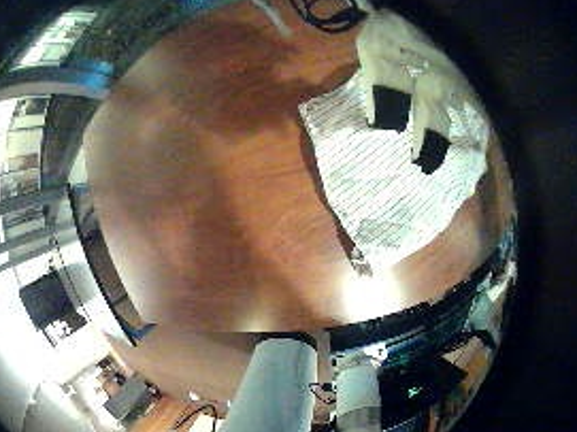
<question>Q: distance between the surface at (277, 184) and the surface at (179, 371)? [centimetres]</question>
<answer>Around 315.6 centimetres</answer>
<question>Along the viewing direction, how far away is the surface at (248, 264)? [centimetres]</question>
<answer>Around 20.2 centimetres</answer>
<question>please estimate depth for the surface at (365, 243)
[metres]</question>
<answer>Around 0.151 metres</answer>
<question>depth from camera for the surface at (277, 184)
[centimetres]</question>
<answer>Around 18.7 centimetres</answer>
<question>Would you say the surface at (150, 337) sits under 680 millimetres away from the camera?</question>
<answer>No</answer>
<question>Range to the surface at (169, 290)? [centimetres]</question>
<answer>Around 22.1 centimetres</answer>
